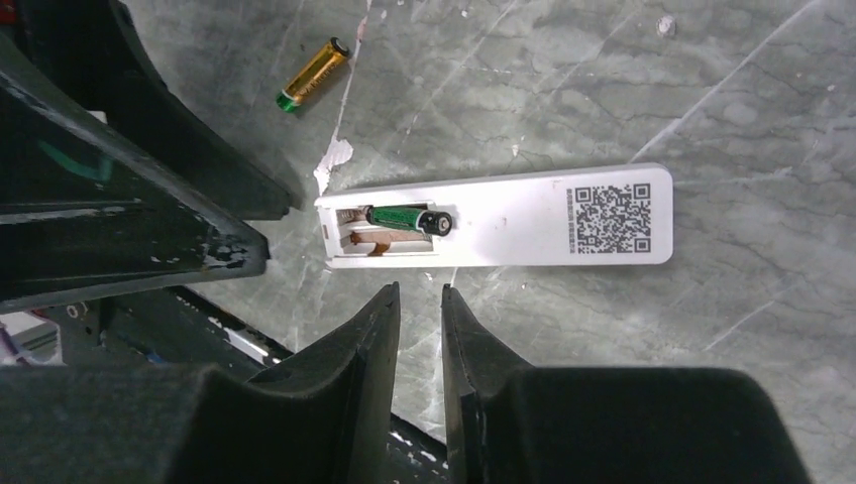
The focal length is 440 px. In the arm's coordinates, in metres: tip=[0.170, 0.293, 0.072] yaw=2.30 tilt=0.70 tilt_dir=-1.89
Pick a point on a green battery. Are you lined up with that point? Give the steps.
Green battery: pixel (414, 219)
Where the gripper would land if lowered vertically: (459, 260)
Offset right in the image ≈ -0.017 m
Offset up in the image ≈ 0.017 m
Image right, in the arm's axes = (cos(yaw), sin(yaw)) = (cos(2.30), sin(2.30)) = (-0.666, 0.746)
Image up, in the arm's axes = (-sin(yaw), cos(yaw)) = (-0.746, -0.666)
Move = offset right × image right + offset up × image up = -0.017 × (-0.666, 0.746) + 0.017 × (-0.746, -0.666) = (-0.001, -0.024) m
New position = tip + move = (0.170, 0.293) + (-0.001, -0.024) = (0.169, 0.269) m
Length of the move = √((-0.001)² + (-0.024)²) = 0.024 m
Lined up (within 0.02 m)? 0.024 ≥ 0.02, so no
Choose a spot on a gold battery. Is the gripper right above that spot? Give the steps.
Gold battery: pixel (334, 52)
Where the gripper would land if lowered vertically: (459, 260)
Offset right in the image ≈ -0.062 m
Offset up in the image ≈ 0.085 m
Image right, in the arm's axes = (cos(yaw), sin(yaw)) = (cos(2.30), sin(2.30)) = (-0.666, 0.746)
Image up, in the arm's axes = (-sin(yaw), cos(yaw)) = (-0.746, -0.666)
Move = offset right × image right + offset up × image up = -0.062 × (-0.666, 0.746) + 0.085 × (-0.746, -0.666) = (-0.022, -0.103) m
New position = tip + move = (0.170, 0.293) + (-0.022, -0.103) = (0.148, 0.190) m
Length of the move = √((-0.022)² + (-0.103)²) = 0.105 m
Lined up (within 0.02 m)? 0.105 ≥ 0.02, so no
